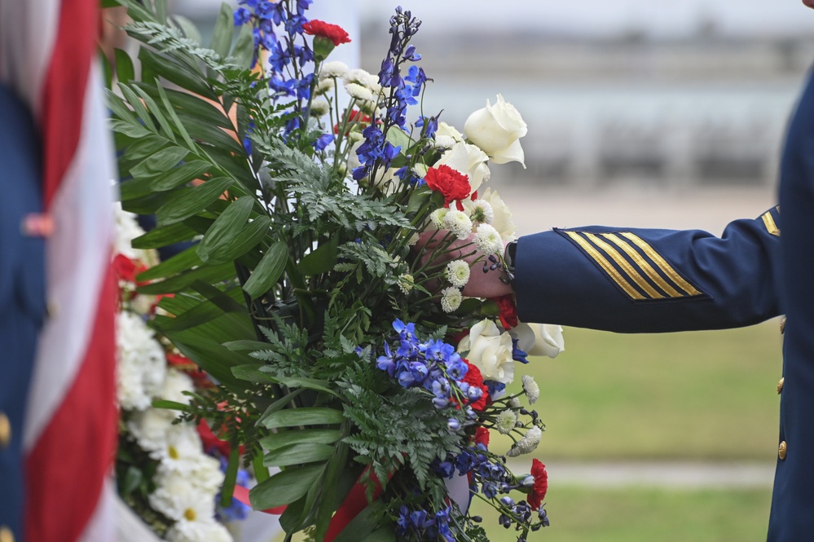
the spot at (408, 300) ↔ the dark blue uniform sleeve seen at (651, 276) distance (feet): 1
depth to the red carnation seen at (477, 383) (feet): 5
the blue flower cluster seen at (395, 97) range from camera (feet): 5
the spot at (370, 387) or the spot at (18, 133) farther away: spot at (370, 387)
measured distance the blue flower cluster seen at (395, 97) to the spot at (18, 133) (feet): 2
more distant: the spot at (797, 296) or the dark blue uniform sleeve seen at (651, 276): dark blue uniform sleeve seen at (651, 276)
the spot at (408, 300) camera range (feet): 5
